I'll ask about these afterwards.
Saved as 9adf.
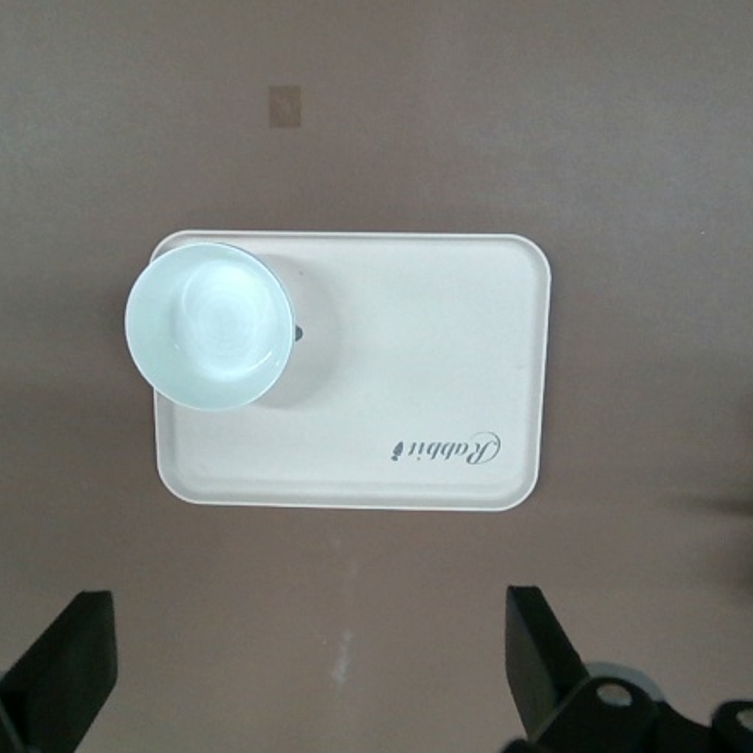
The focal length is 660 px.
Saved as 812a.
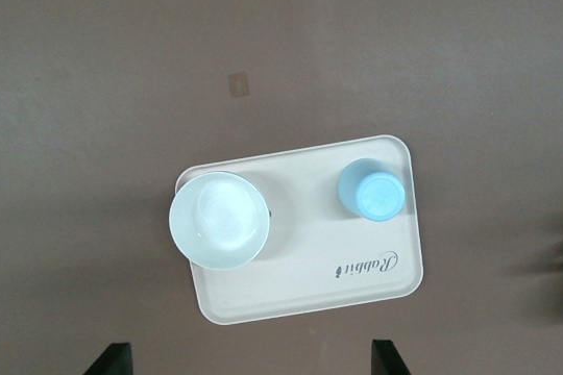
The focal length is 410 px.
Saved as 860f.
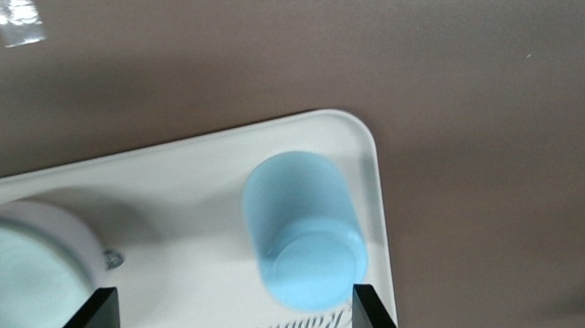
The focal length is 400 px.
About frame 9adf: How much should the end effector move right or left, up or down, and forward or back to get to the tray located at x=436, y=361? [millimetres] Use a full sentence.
In the tool frame, the tray located at x=436, y=361 is offset from the fingertips by 73 mm to the right, 23 mm up and 360 mm forward.
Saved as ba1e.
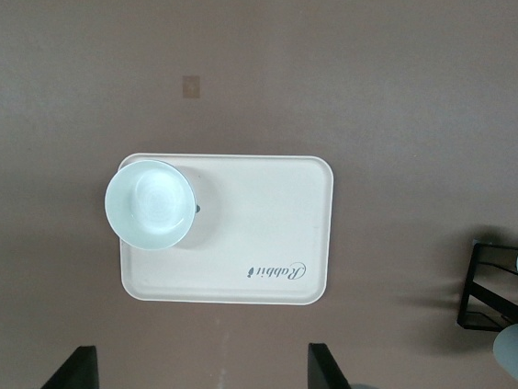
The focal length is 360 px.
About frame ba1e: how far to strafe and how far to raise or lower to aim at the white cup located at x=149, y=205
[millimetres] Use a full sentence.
Aligning the claw with the white cup located at x=149, y=205 in the end effector's frame takes 100 mm to the left and 47 mm up.
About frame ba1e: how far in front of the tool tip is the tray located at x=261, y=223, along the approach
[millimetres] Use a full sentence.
The remaining forward travel before the fingers are even with the tray located at x=261, y=223 is 361 mm.
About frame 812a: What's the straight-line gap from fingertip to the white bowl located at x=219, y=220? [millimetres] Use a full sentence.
The Euclidean distance from the gripper fingertips to the white bowl located at x=219, y=220 is 363 mm.
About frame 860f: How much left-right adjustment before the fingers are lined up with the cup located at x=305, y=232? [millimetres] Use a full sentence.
The arm's lateral step to align the jaws with the cup located at x=305, y=232 is 32 mm to the right.
